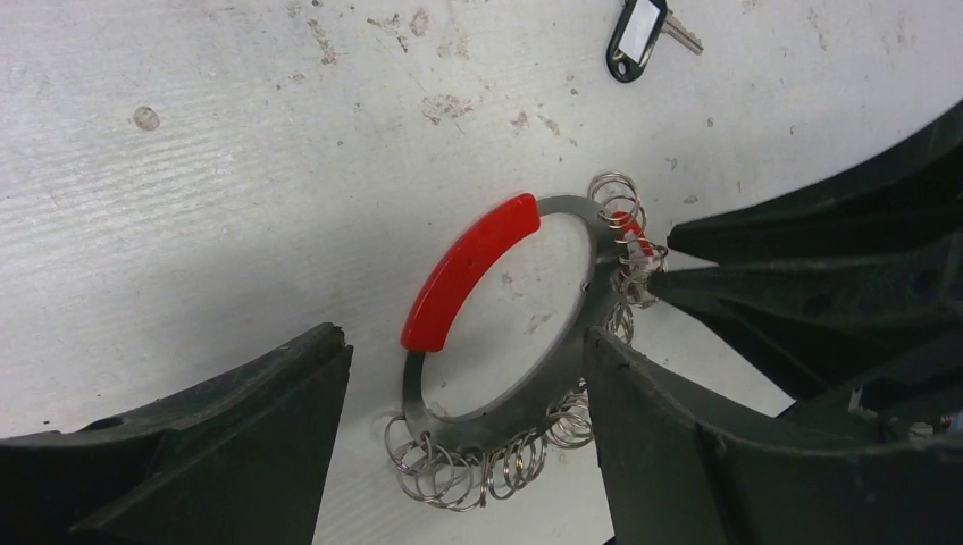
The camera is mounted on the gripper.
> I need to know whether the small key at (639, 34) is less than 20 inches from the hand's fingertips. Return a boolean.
True
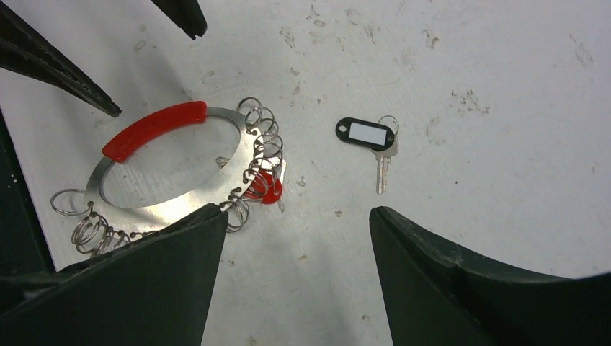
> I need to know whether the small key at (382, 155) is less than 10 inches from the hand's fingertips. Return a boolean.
True
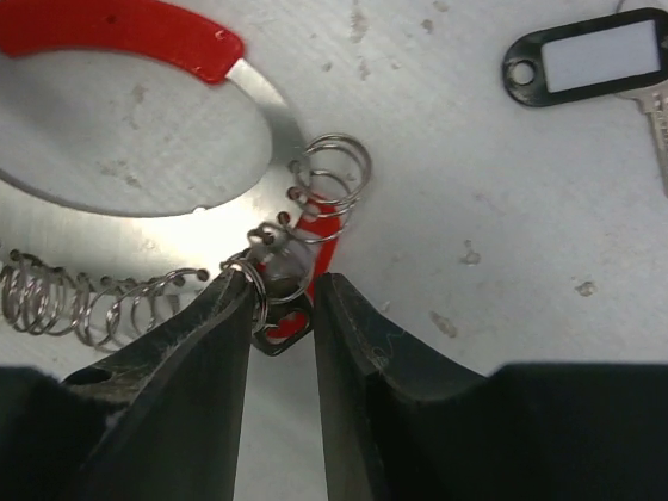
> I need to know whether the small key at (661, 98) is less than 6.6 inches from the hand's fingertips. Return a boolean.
True
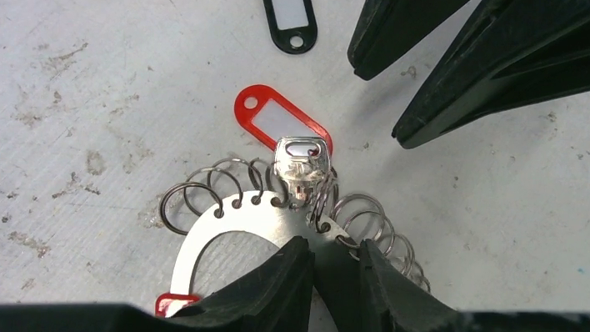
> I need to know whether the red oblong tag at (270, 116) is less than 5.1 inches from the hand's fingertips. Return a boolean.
True
